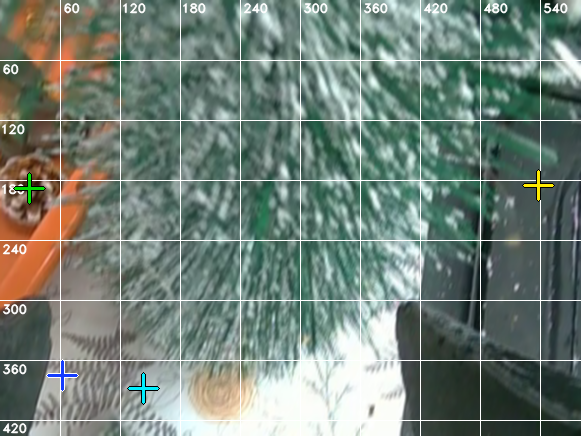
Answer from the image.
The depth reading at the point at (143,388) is 14.2 in.
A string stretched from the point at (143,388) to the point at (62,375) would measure 2.0 in.
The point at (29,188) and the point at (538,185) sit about 13.7 in from each other.
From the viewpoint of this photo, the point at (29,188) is 13.8 in away.
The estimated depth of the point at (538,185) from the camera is 17.8 in.
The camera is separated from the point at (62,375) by 14.0 in.
